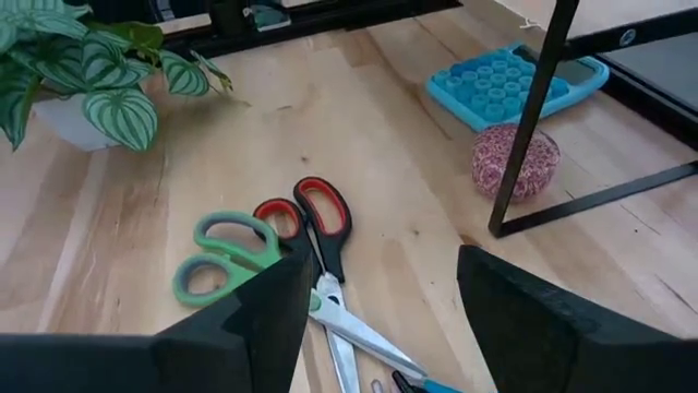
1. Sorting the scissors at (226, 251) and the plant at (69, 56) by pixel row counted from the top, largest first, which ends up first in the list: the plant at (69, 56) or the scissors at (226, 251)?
the scissors
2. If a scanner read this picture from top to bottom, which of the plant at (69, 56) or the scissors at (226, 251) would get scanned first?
the plant
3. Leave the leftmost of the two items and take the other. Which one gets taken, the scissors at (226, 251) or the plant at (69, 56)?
the scissors
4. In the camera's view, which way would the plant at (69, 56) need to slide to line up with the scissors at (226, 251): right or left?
right
